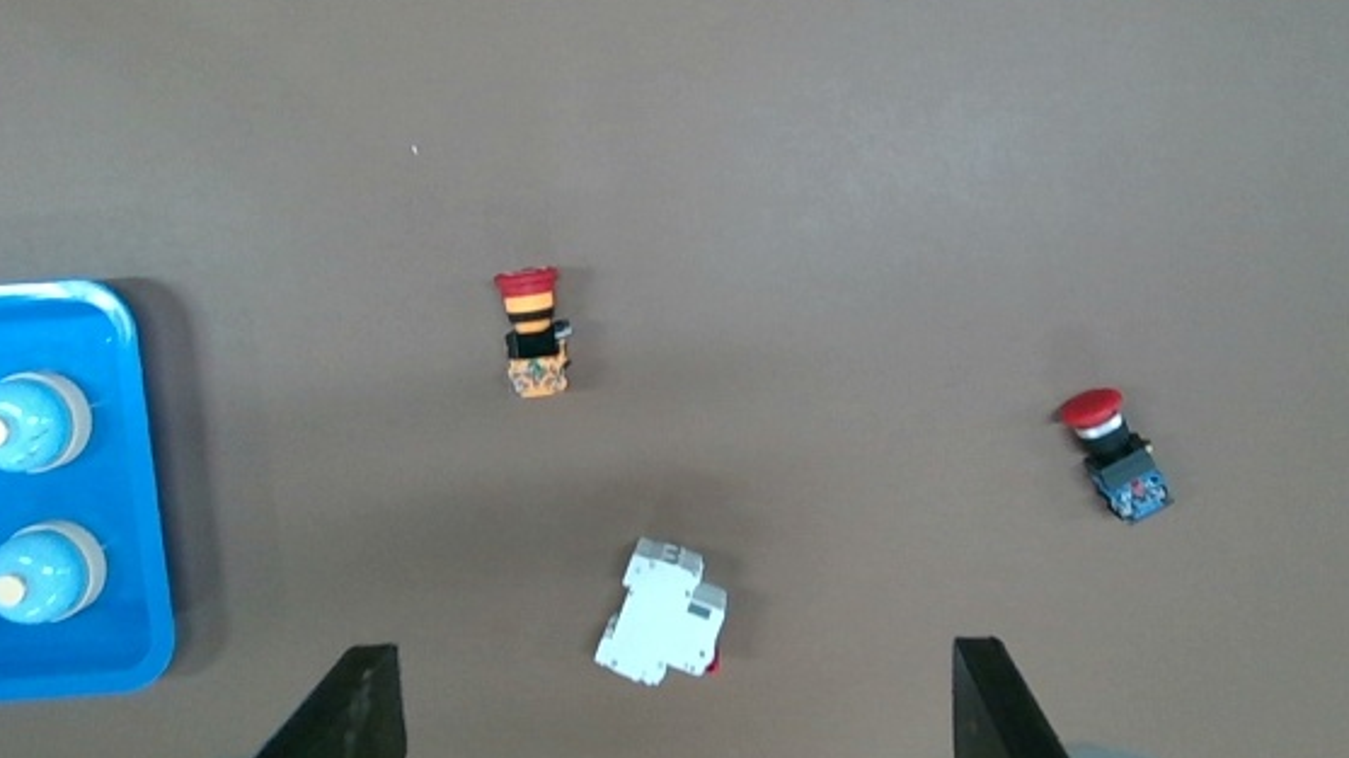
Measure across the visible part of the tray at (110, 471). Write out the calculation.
Actual size ≈ 26.3 cm
Edge pixels: (69, 282), (69, 696)
Apparent size = 696 - 282 = 414 px
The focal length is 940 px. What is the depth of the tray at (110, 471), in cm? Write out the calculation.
Distance = focal length × actual size / apparent size = 940 × 26.3 / 414 = 59.7 cm
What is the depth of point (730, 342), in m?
0.595
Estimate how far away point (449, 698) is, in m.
0.618
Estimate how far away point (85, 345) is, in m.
0.602
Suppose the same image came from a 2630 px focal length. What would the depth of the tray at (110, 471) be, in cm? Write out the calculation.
Distance = focal length × actual size / apparent size = 2630 × 26.3 / 414 = 167.1 cm
